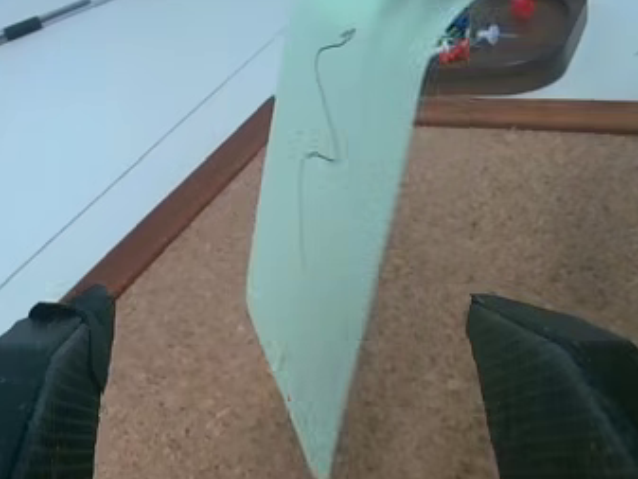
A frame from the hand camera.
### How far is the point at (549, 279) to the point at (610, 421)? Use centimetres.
approximately 12.7 cm

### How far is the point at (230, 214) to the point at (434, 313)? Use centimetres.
approximately 9.0 cm

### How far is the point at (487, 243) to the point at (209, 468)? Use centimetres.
approximately 9.9 cm

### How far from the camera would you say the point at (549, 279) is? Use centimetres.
approximately 19.6 cm

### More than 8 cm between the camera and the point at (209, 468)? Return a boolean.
true

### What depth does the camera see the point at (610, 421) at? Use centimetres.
approximately 7.2 cm

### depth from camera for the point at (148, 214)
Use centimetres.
approximately 26.2 cm

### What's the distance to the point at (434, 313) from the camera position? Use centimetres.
approximately 19.4 cm

